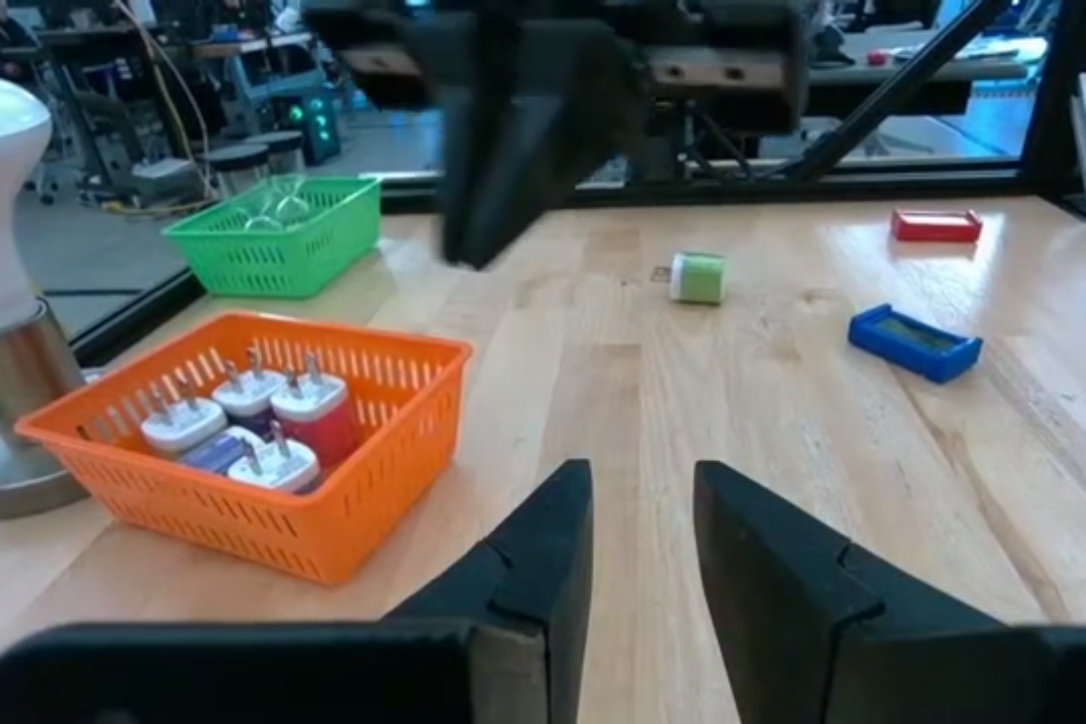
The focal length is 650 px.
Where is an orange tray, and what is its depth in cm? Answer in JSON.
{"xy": [308, 533], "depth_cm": 22.4}
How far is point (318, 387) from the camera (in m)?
0.303
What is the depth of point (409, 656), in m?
0.036
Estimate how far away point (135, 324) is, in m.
0.445
